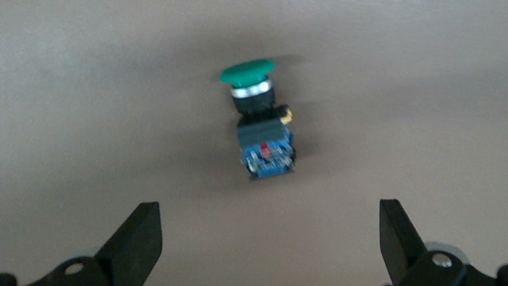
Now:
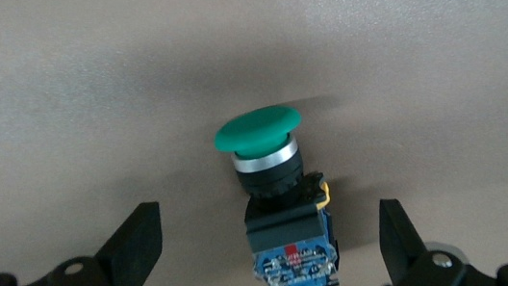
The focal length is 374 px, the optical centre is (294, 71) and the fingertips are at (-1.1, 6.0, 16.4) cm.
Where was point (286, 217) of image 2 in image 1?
[262, 126]
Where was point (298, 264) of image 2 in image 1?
[269, 157]
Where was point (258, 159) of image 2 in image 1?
[246, 89]
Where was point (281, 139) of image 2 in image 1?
[261, 77]
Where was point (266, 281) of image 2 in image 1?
[248, 168]
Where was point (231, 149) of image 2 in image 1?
[230, 82]
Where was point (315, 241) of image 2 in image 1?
[279, 142]
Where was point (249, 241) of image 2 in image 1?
[238, 140]
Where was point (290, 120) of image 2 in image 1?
[267, 66]
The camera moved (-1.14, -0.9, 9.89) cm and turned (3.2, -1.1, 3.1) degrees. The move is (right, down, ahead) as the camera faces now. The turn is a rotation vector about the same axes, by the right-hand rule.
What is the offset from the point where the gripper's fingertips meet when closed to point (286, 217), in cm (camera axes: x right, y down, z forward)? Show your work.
Match in image 1: (262, 126)
Lens distortion: small
Corrected for the turn = (262, 126) rotated by (-3.2, 1.1, -3.1) degrees = (273, 149)
Parallax in y = 149 - 217 = -68 px
Pixels from centre = 149 - 71 = 78 px
Depth = (focal length * move down - pixels from centre * move ahead) / parallax = (374 * (-0.9) - 78 * 9.89) / (-68) = (-336.6 - 771.42) / (-68) = -1108.02 / (-68) = 16.3 cm
Right of the camera = (x - centre x) * depth / focal length = (286 - 294) * 16.3 / 374 = -0.3 cm
Down from the camera = (y - centre y) * depth / focal length = (217 - 71) * 16.3 / 374 = 6.4 cm
From the fingertips = (right, down, depth) - fingertips = (-0.3, 6.4, 16.3) - (-1.1, 6.0, 16.4) = (0.8, 0.4, -0.1) cm
Between the fingers? yes
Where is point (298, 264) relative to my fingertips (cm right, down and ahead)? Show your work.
Match in image 1: (269, 157)
Lens distortion: small
Corrected for the turn = (269, 157) rotated by (-3.2, 1.1, -3.1) degrees = (281, 180)
Parallax in y = 180 - 264 = -84 px
Pixels from centre = 180 - 71 = 109 px
Depth = (focal length * move down - pixels from centre * move ahead) / parallax = (374 * (-0.9) - 109 * 9.89) / (-84) = (-336.6 - 1078.01) / (-84) = -1414.61 / (-84) = 16.8 cm
Right of the camera = (x - centre x) * depth / focal length = (298 - 294) * 16.8 / 374 = 0.2 cm
Down from the camera = (y - centre y) * depth / focal length = (264 - 71) * 16.8 / 374 = 8.7 cm
From the fingertips = (right, down, depth) - fingertips = (0.2, 8.7, 16.8) - (-1.1, 6.0, 16.4) = (1.3, 2.7, 0.4) cm
Between the fingers? no
